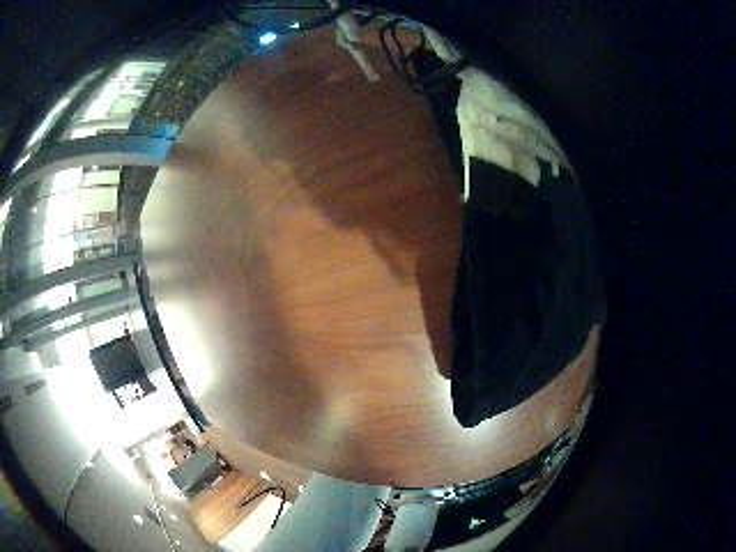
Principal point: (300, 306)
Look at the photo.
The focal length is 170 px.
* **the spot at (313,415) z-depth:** 16.2 cm
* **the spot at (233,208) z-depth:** 14.6 cm
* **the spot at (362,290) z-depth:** 10.8 cm
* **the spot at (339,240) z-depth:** 10.7 cm
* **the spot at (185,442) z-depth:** 519.0 cm
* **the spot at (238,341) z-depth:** 19.3 cm
